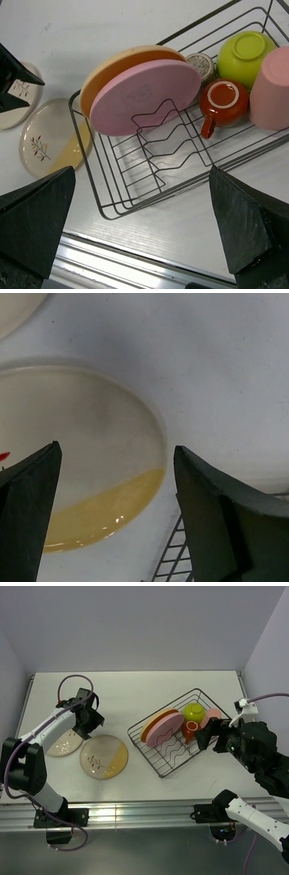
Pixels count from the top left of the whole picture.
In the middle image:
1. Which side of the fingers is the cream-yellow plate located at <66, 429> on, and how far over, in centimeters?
left 4.5 cm
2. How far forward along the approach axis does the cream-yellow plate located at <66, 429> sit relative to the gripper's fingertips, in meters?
0.053 m
